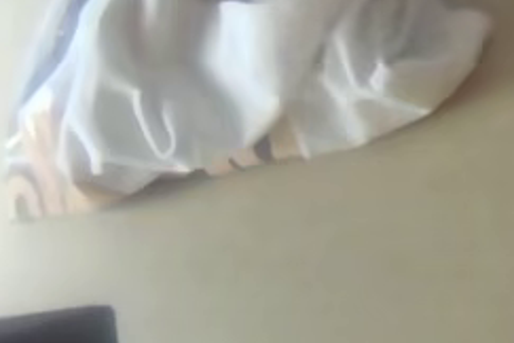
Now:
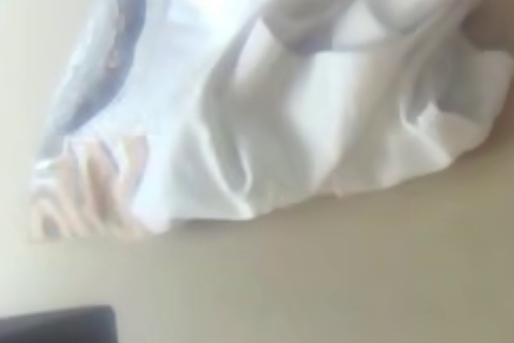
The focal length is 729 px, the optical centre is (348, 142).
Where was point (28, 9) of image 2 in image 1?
out of view
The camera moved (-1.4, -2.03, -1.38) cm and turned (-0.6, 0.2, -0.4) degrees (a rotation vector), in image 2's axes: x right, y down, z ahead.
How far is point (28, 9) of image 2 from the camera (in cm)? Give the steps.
Same point in image 1: out of view, so can't triangulate
Estimated depth ~ 69.8 cm
